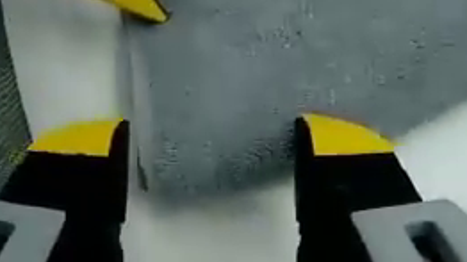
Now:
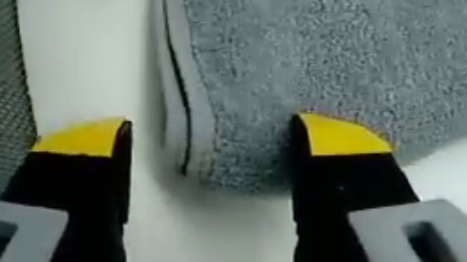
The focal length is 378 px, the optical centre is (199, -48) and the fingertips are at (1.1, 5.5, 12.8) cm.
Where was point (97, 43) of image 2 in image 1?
[90, 105]
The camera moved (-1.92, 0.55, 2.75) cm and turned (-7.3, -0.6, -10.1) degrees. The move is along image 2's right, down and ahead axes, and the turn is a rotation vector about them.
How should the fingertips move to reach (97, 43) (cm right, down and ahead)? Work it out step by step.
Match in image 1: (90, 105)
Lens distortion: too large to triangulate
Depth by eye ~ 15.8 cm
Right of the camera ~ -4.5 cm
Down from the camera ~ 4.0 cm
From the fingertips = (right, down, depth) - fingertips = (-4.5, 4.0, 15.8) - (1.1, 5.5, 12.8) = (-5.6, -1.5, 3.0) cm
If I closed now, would that point be between the fingertips? no
